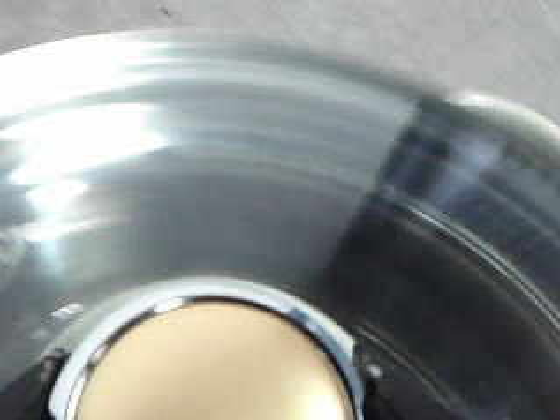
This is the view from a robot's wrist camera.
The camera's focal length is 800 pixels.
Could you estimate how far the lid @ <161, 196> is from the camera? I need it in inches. 7.7 inches.
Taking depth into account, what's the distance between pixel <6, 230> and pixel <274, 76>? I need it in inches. 3.0 inches.
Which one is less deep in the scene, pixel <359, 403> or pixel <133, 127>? Pixel <359, 403>.
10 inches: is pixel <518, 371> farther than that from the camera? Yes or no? No.
